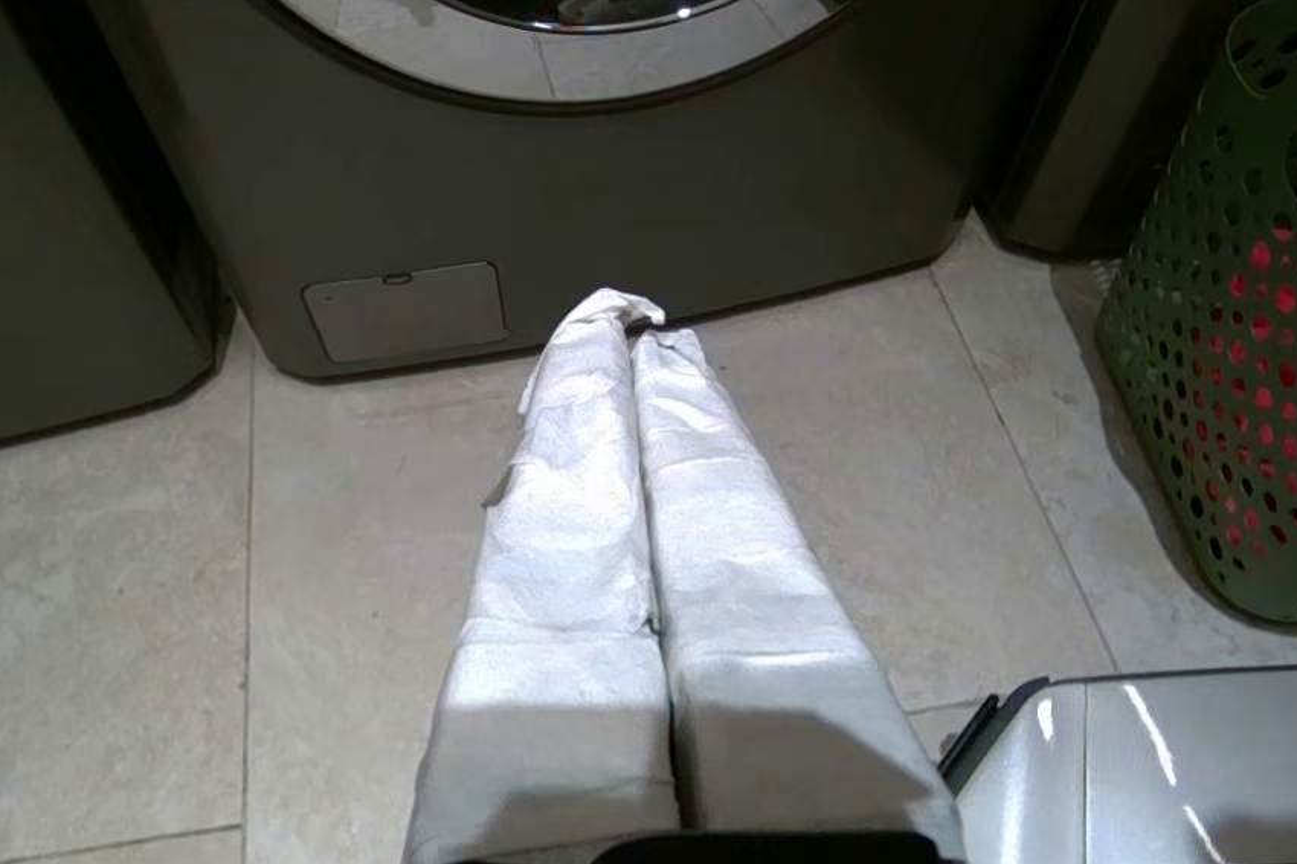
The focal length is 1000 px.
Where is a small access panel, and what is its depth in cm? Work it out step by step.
Position in the image: (403, 310)
Edges: (316, 330), (501, 305)
Span in pixels = √((501 - 316)² + (330 - 305)²) = 187 px
Actual span ≈ 16.0 cm
Distance from the camera = focal length × actual span / span in pixels = 1000 × 16.0 / 187 = 85.6 cm
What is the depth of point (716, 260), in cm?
87.2
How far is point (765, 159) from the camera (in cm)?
78.0
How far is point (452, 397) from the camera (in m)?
0.92
